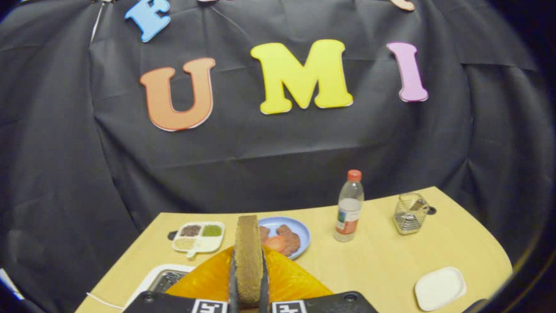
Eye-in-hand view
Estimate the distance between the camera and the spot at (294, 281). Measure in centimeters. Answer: 9.0 cm
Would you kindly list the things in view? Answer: There is a pale table with a plate of food, a divided dish, a bottle, a clear container, white dishes and part of a gripper, with colorful letters on a dark cloth behind.
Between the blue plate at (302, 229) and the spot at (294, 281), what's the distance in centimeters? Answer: 50.8 cm
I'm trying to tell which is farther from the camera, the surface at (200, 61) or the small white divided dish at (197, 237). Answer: the surface at (200, 61)
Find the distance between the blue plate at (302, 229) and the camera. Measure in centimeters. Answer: 56.5 cm
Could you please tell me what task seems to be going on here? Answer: Preparing or serving food
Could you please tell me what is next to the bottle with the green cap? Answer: The bottle's cap is actually red, and a clear container stands to its right.
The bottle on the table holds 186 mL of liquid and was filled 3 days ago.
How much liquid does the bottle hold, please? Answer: 186 mL
